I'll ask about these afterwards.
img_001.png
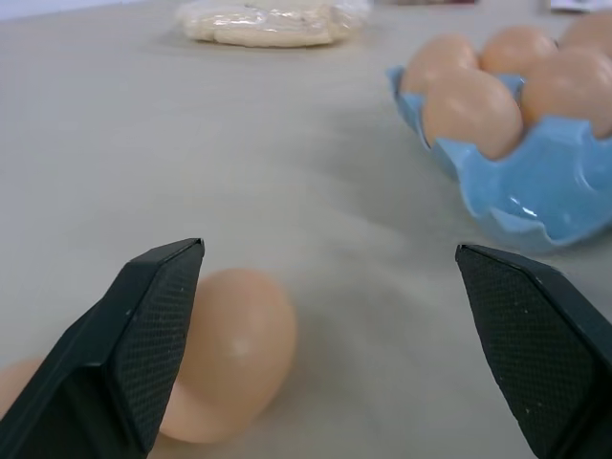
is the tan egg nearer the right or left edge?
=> right
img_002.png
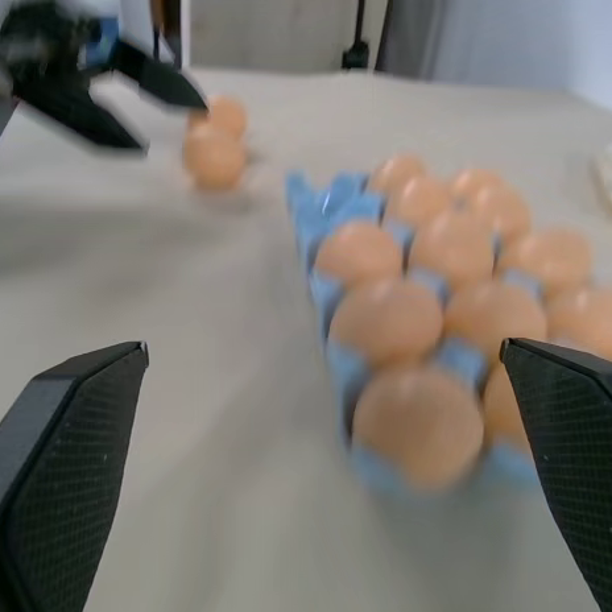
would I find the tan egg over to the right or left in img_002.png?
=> right
